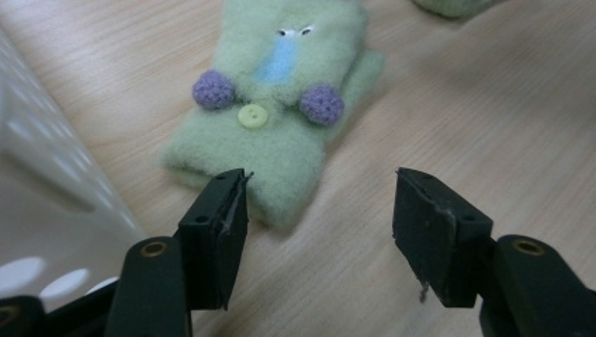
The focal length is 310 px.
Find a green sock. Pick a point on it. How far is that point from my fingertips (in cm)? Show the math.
Where the fingertips would meet: at (325, 186), depth ~ 11.2 cm
Green sock: at (281, 106), depth ~ 12.0 cm
Forward = object depth - fingertip depth = 12.0 - 11.2 = 0.8 cm
Right of the fingertips ~ -1.7 cm
Down from the fingertips ~ -3.1 cm
Distance = sqrt(forward**2 + right**2 + down**2) = sqrt(0.8**2 + (-1.7)**2 + (-3.1)**2) = 3.6 cm
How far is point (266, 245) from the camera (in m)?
0.111
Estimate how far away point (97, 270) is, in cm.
9.6
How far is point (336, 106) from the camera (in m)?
0.117
